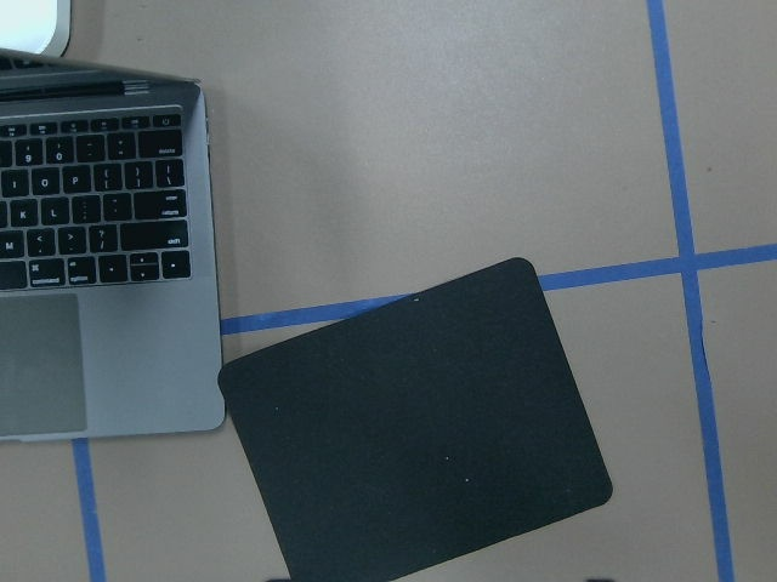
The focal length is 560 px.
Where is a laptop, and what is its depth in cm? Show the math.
Position in the image: (112, 338)
Endpoints: (112, 69), (112, 435)
Span in pixels = 435 - 69 = 366 px
Actual span ~ 21.8 cm
Depth = focal length * actual span / span in pixels = 560 * 21.8 / 366 = 33.4 cm
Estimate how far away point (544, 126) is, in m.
0.348
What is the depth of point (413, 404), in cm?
34.9
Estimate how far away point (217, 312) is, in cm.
34.2
